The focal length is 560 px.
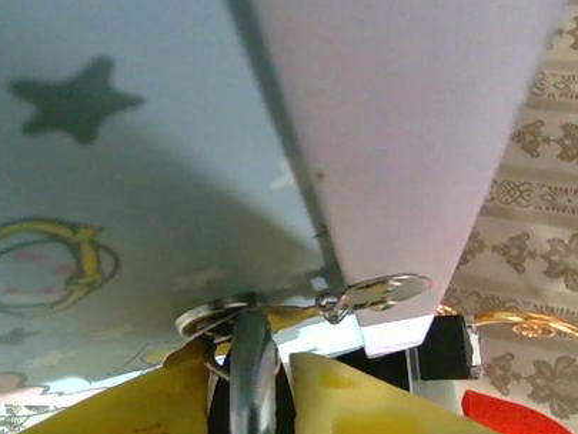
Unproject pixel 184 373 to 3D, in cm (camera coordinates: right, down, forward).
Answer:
(-1.6, 2.4, 8.4)

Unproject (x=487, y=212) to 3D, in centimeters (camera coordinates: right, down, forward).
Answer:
(23.9, -0.7, 69.6)

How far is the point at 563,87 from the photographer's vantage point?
27.47 inches

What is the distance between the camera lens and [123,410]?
0.241 ft

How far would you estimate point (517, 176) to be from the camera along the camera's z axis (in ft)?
2.278

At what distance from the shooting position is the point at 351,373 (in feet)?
0.278

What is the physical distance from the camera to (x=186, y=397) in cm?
7.7

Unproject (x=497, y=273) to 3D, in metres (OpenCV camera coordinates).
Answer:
(0.244, 0.066, 0.682)

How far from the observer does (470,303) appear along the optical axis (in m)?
0.683

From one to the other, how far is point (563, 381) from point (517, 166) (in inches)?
9.80

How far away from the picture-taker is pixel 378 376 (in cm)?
20.0

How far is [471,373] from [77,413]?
0.540ft

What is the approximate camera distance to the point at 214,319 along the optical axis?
0.092m

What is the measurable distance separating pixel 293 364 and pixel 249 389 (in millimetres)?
25

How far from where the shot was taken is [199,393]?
78 mm
